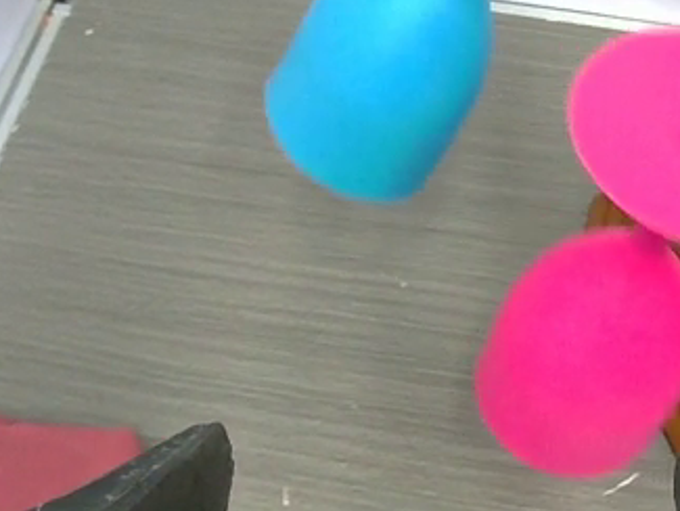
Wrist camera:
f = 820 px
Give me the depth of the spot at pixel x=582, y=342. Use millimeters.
282 mm
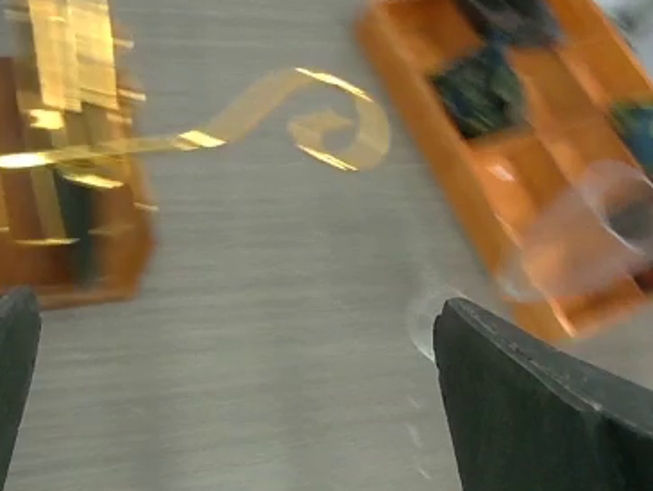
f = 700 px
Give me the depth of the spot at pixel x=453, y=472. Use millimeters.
533 mm
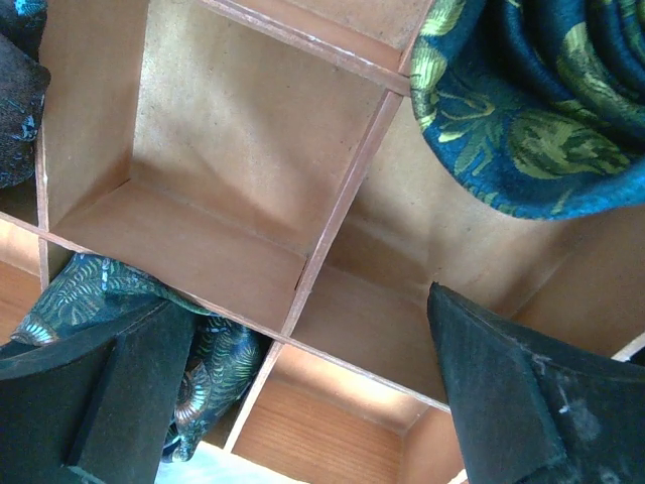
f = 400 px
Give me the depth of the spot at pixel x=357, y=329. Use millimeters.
140 mm
